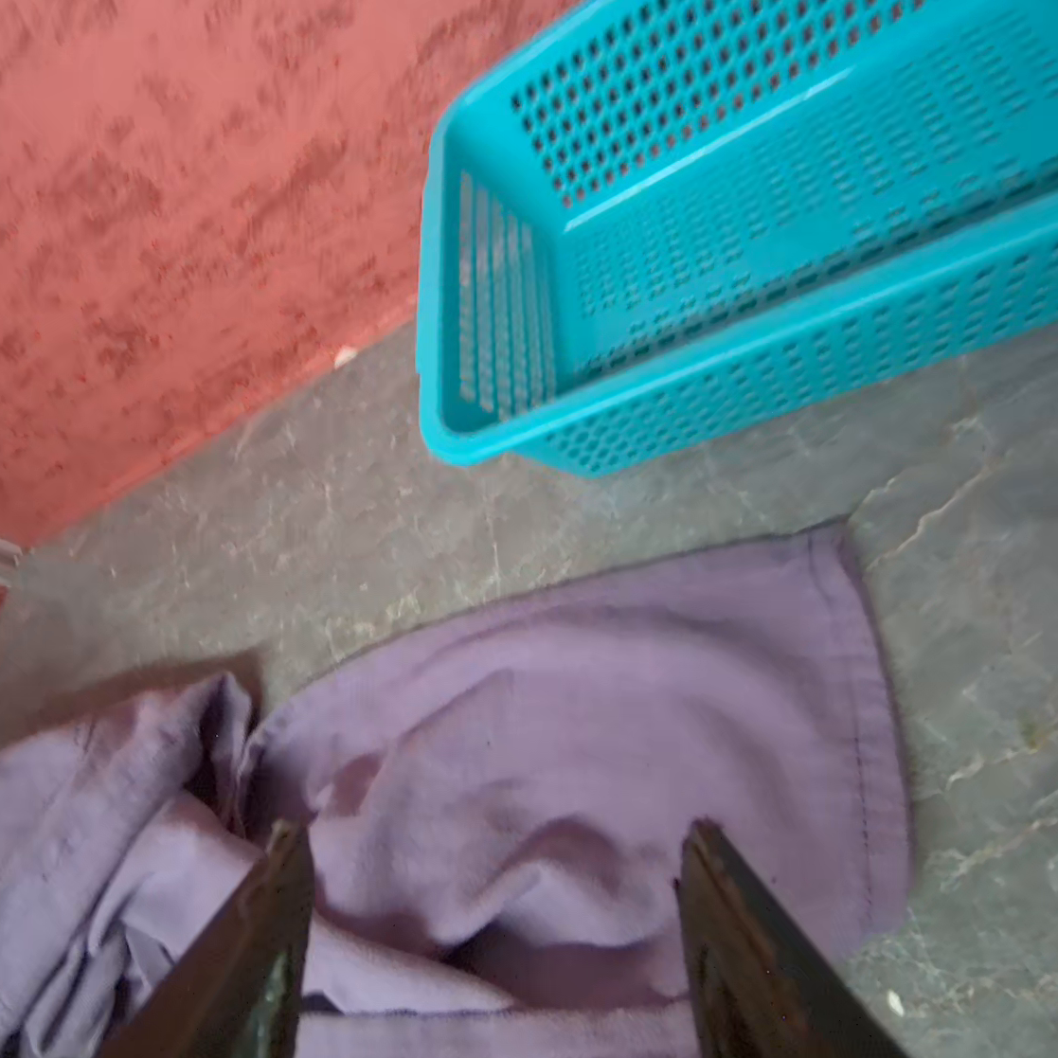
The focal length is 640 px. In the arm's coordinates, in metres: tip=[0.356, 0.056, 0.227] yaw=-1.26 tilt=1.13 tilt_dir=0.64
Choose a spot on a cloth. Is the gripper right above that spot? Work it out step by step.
Cloth: pixel (500, 767)
Going straight down, the gripper lands at: (801, 915)
Error right in the image ≈ -0.131 m
Error up in the image ≈ 0.062 m
Image right, in the arm's axes = (cos(yaw), sin(yaw)) = (cos(-1.26), sin(-1.26)) = (0.306, -0.952)
Image up, in the arm's axes = (-sin(yaw), cos(yaw)) = (0.952, 0.306)
Move = error right · image right + error up · image up = -0.131 · (0.306, -0.952) + 0.062 · (0.952, 0.306) = (0.019, 0.144) m
New position = tip + move = (0.356, 0.056) + (0.019, 0.144) = (0.375, 0.200) m
Length of the move = √(0.019² + 0.144²) = 0.145 m
Lined up (within 0.02 m)? 0.145 ≥ 0.02, so no
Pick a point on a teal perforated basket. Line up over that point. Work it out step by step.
Teal perforated basket: pixel (803, 171)
Going straight down, the gripper lands at: (801, 915)
Error right in the image ≈ 0.087 m
Error up in the image ≈ 0.345 m
Image right, in the arm's axes = (cos(yaw), sin(yaw)) = (cos(-1.26), sin(-1.26)) = (0.306, -0.952)
Image up, in the arm's axes = (-sin(yaw), cos(yaw)) = (0.952, 0.306)
Move = error right · image right + error up · image up = 0.087 · (0.306, -0.952) + 0.345 · (0.952, 0.306) = (0.355, 0.023) m
New position = tip + move = (0.356, 0.056) + (0.355, 0.023) = (0.711, 0.079) m
Length of the move = √(0.355² + 0.023²) = 0.356 m
Lined up before the move (within 0.02 m)? 0.356 ≥ 0.02, so no
